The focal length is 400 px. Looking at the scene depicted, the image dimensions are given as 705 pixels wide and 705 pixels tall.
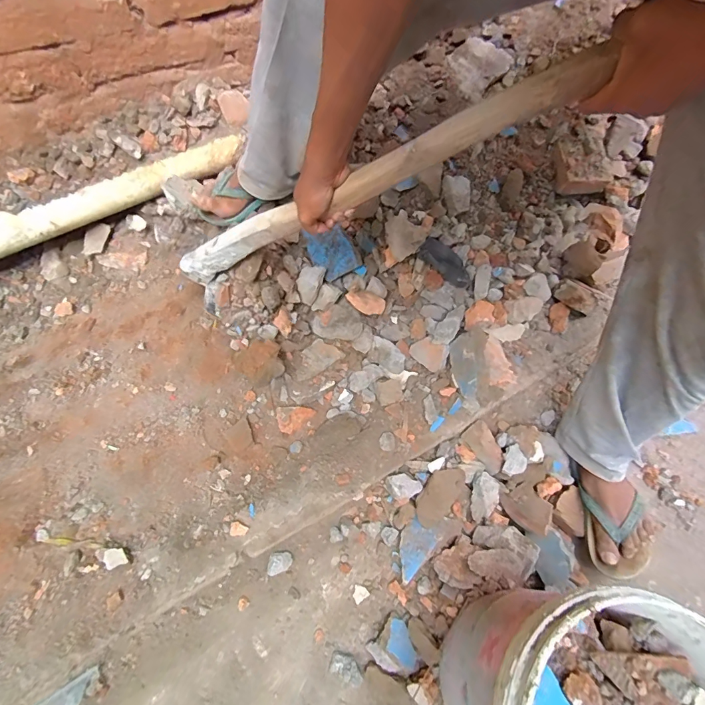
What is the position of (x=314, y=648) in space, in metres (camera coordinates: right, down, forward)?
(-0.066, 0.517, 0.697)

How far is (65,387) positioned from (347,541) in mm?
626

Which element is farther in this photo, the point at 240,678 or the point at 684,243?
the point at 240,678

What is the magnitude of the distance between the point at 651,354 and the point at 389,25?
1.734 ft

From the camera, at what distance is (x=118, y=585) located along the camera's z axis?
24.45 inches

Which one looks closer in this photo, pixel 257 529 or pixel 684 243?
pixel 684 243

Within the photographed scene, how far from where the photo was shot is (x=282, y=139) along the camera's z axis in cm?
64.4

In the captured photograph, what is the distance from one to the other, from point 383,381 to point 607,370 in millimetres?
378

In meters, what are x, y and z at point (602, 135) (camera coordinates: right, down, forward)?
(0.486, -0.422, 0.774)

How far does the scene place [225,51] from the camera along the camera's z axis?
774 mm

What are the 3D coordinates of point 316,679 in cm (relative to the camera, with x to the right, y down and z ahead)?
(-6.1, 55.4, 67.6)

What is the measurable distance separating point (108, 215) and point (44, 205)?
11.2 centimetres

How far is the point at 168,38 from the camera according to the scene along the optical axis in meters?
0.712

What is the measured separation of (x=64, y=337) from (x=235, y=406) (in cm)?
39.2

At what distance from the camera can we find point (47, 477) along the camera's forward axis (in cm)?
70.8

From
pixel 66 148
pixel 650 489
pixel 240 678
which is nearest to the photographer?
pixel 240 678

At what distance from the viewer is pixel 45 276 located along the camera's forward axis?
850 millimetres

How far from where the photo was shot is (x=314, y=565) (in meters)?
0.756

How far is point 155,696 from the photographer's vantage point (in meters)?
0.655

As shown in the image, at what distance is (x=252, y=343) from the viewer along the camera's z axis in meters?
0.790

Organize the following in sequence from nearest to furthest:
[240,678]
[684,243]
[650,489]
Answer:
[684,243], [240,678], [650,489]

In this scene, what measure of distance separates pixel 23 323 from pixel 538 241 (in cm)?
107.8

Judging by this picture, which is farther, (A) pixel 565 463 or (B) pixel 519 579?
(A) pixel 565 463
